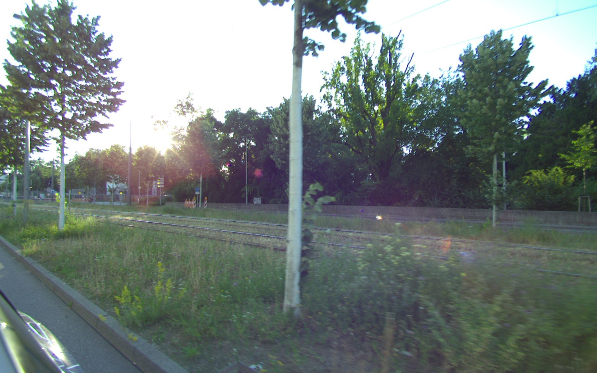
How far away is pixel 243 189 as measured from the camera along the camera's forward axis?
39128mm

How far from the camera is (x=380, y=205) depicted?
27173 millimetres

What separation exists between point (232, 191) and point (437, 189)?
2551 centimetres

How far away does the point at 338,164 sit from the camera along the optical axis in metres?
31.3

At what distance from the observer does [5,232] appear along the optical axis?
428 inches

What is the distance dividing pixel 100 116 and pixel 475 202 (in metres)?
22.8

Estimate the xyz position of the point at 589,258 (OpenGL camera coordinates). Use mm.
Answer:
(6135, -1479, -6440)

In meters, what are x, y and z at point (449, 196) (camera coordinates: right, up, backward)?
(11.88, -0.80, -23.73)

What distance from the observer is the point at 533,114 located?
10905 mm

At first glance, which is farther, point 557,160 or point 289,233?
point 557,160

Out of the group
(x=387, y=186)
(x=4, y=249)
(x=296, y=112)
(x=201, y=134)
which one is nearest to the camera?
(x=296, y=112)

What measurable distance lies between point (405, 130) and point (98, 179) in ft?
139

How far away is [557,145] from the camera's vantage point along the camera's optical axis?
31.8m

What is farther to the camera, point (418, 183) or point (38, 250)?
point (418, 183)

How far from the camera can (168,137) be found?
166 feet

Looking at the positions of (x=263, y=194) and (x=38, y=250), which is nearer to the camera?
(x=38, y=250)

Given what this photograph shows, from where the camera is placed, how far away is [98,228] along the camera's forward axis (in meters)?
11.1

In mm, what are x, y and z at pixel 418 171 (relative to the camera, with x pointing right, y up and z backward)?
(10898, 1201, -27087)

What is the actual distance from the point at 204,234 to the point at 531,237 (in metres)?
9.81

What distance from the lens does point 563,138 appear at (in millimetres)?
30091

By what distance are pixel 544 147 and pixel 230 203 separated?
3583 centimetres

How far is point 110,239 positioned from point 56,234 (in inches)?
87.8

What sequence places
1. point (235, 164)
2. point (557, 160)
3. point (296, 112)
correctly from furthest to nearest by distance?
point (235, 164) → point (557, 160) → point (296, 112)
